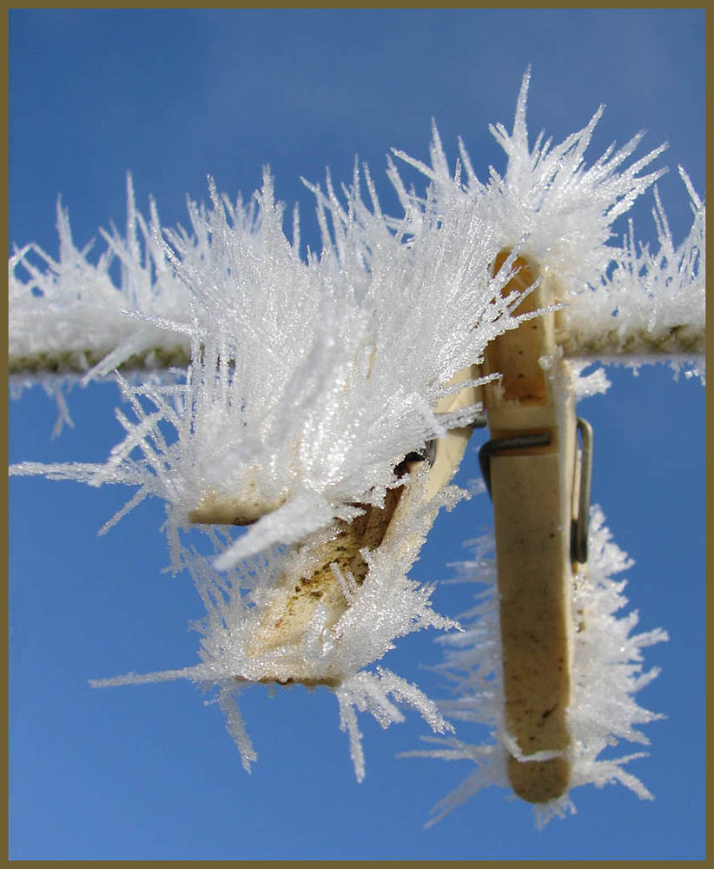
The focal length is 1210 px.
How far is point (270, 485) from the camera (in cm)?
10.0
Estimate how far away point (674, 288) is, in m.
0.154
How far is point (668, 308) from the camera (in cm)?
15.4
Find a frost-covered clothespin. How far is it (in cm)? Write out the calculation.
Position in the image: (536, 534)
Opposite edges: (527, 260), (540, 799)
Apparent span = sqrt((540 - 527)^2 + (799 - 260)^2) = 539 px
Real span: about 7.3 cm
Distance = focal length * real span / apparent span = 1210 * 7.3 / 539 = 16.4 cm
